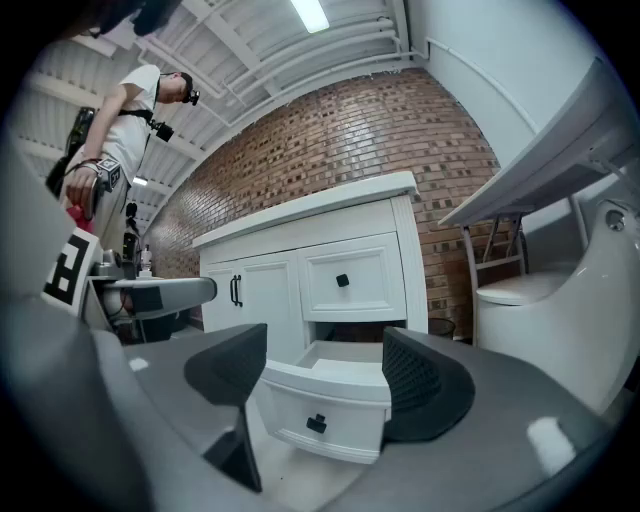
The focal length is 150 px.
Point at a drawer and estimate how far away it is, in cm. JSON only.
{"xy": [350, 280], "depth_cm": 39.2}
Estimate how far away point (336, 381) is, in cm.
16.0
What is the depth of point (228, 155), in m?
1.581
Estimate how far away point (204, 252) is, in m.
0.697
